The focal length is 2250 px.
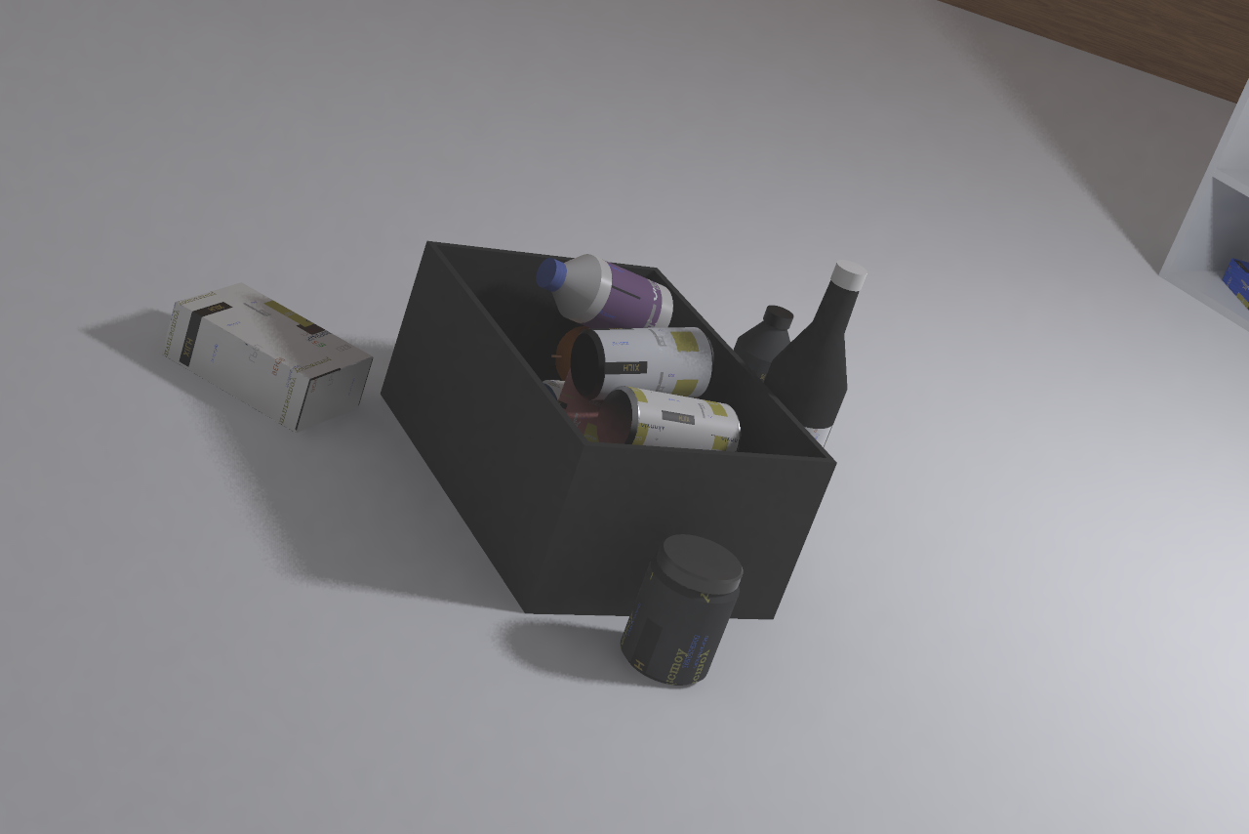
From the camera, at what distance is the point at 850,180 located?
336.7 cm

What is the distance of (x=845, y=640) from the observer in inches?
82.17

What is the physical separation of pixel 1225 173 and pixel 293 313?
1.692 metres

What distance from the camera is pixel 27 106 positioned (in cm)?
260.0

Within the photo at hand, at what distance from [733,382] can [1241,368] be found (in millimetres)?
1273

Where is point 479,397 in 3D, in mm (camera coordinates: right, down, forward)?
(-132, -17, 2046)

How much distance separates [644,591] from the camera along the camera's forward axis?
1903 mm

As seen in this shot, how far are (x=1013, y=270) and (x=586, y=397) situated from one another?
1.310m

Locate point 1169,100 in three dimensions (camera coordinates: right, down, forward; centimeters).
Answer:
(109.9, -63.8, 454.2)

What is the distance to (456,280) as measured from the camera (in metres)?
2.103

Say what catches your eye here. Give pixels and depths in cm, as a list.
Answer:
- can [642,360]: 207.0 cm

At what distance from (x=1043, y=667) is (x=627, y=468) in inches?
20.25

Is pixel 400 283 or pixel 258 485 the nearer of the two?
pixel 258 485

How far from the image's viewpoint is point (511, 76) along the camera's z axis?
3288 mm

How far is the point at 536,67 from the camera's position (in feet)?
11.039

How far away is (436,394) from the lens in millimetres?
2123

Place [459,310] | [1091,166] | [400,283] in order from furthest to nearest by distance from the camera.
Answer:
1. [1091,166]
2. [400,283]
3. [459,310]

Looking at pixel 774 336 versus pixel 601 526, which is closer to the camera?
pixel 601 526
